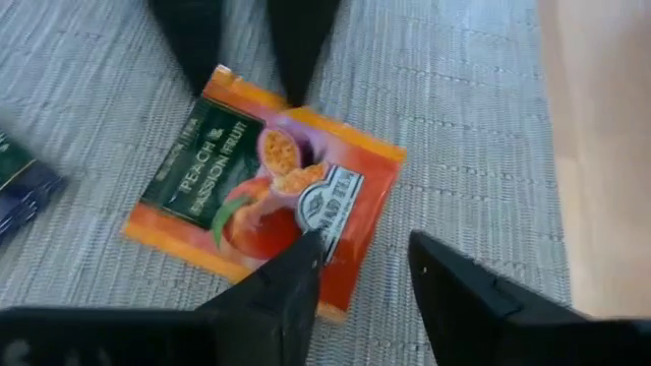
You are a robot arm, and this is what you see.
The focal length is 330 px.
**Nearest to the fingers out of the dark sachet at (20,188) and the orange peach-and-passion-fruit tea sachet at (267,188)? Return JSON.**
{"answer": "orange peach-and-passion-fruit tea sachet"}

